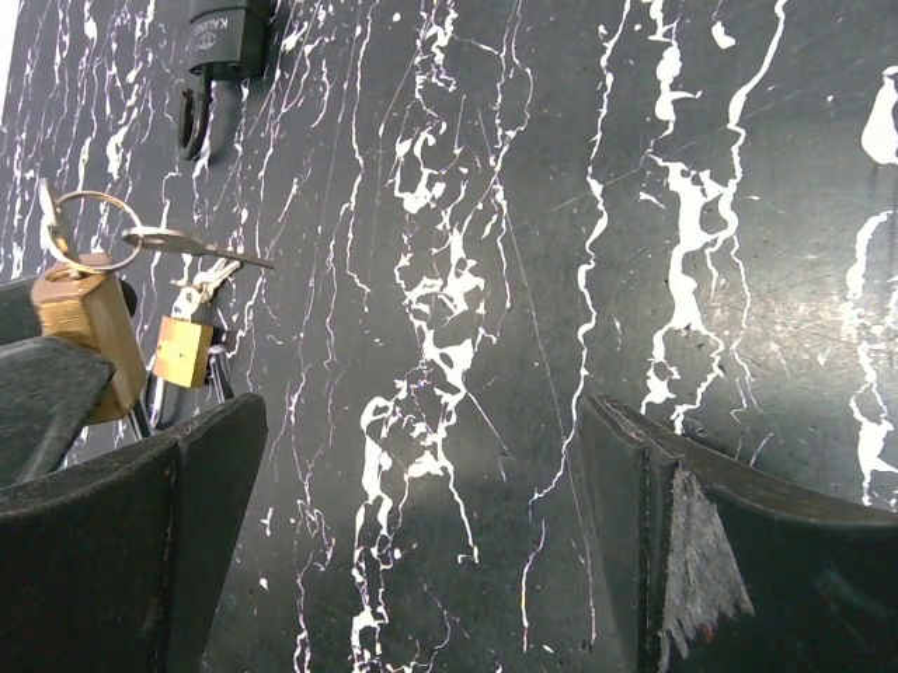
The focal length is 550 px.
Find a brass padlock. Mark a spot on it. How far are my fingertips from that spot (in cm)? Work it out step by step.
Where the fingertips would meet: at (419, 404), depth ≈ 14.9 cm
Brass padlock: at (183, 351), depth ≈ 34.0 cm
Ahead = object depth - fingertip depth = 34.0 - 14.9 = 19.1 cm
Right of the fingertips ≈ -15.7 cm
Down from the fingertips ≈ -1.1 cm
Distance = √(ahead² + right² + down²) = √(19.1² + (-15.7)² + (-1.1)²) = 24.7 cm
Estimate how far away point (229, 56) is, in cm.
32.8
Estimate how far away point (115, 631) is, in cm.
7.8
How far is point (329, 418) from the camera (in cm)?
28.9
